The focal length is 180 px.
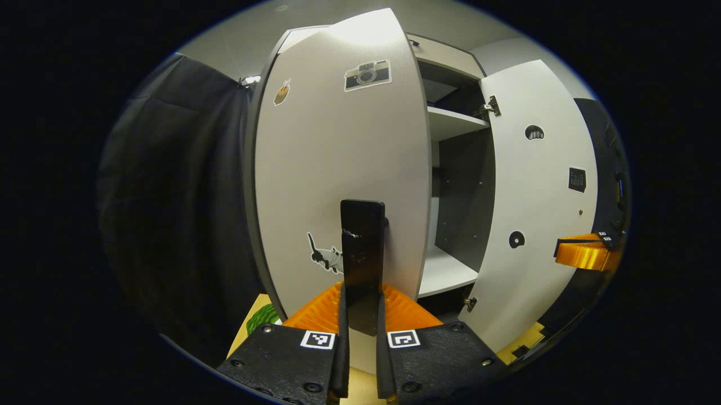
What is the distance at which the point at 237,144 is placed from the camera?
702 millimetres

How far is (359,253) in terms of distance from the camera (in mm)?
112

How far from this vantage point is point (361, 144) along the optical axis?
13.9 cm

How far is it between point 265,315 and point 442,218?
740 mm

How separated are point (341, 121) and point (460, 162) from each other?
1.491 ft

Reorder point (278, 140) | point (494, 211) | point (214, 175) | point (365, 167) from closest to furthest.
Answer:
point (365, 167)
point (278, 140)
point (494, 211)
point (214, 175)

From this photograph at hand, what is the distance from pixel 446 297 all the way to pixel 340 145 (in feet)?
2.03

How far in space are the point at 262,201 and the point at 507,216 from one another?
0.47 meters

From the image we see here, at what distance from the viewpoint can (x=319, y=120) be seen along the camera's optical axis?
0.16m

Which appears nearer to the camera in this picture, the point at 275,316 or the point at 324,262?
the point at 324,262

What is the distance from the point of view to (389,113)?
0.401ft

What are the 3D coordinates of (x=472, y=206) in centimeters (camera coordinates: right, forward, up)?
(30.7, 43.0, -0.4)

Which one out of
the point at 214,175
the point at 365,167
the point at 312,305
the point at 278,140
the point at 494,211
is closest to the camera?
the point at 312,305

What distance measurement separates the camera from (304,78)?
16.0 cm

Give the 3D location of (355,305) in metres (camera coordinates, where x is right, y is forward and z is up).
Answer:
(-0.004, 0.119, -0.087)

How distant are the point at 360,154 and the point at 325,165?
0.124ft

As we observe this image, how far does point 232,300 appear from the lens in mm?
637

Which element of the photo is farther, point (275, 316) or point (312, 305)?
point (275, 316)

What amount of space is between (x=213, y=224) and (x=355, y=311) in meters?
0.81

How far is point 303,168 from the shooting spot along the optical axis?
17.6 cm

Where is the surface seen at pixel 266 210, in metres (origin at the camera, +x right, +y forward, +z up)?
(-0.129, 0.224, -0.008)

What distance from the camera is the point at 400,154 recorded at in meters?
0.12

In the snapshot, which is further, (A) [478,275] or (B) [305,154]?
(A) [478,275]
